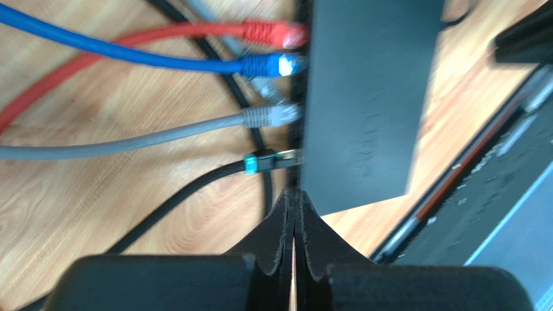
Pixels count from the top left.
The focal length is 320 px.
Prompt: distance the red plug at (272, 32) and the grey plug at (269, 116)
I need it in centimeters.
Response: 4.6

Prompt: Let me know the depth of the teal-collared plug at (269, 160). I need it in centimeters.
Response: 20.0

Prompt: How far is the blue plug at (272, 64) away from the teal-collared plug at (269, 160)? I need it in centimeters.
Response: 5.9

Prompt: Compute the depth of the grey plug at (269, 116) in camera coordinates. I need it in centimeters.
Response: 18.8

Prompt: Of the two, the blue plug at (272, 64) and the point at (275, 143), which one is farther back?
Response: point at (275, 143)

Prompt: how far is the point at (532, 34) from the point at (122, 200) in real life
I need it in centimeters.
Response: 26.5

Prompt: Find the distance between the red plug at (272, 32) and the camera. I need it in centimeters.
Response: 17.1

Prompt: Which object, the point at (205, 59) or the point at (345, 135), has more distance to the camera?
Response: point at (345, 135)

